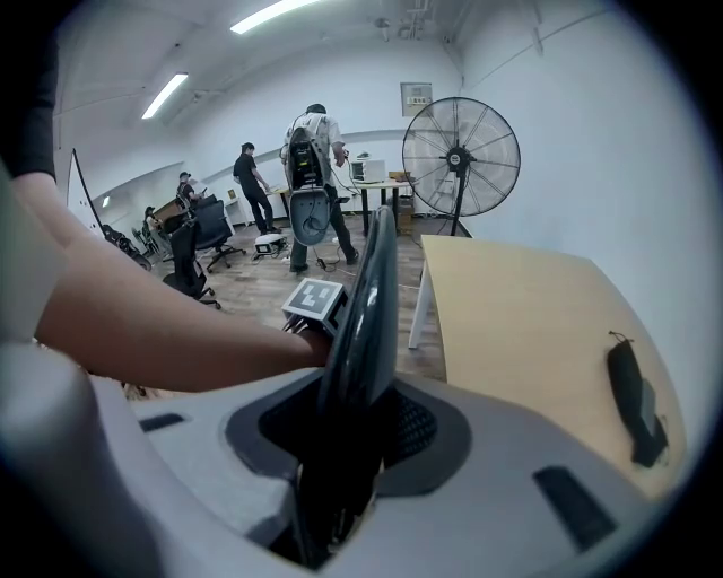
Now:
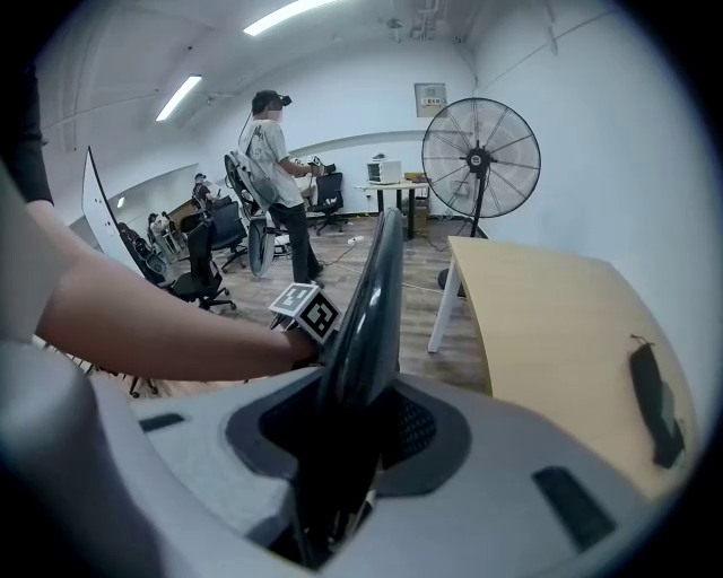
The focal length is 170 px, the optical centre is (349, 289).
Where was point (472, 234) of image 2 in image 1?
[453, 232]
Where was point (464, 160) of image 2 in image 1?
[444, 160]
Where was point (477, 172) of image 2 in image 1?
[456, 171]
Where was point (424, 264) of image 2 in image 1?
[407, 262]
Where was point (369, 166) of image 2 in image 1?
[354, 165]
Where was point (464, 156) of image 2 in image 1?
[444, 155]
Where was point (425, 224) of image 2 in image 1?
[409, 222]
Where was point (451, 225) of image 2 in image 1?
[434, 223]
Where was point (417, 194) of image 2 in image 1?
[401, 193]
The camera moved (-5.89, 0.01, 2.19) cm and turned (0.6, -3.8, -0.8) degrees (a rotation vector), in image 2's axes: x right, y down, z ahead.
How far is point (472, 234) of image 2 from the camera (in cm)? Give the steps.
Match in image 1: (453, 232)
Lens distortion: too large to triangulate
Estimated depth ≈ 118.3 cm
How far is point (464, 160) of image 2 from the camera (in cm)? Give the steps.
Match in image 1: (444, 160)
Lens distortion: too large to triangulate
Estimated depth ≈ 87.0 cm
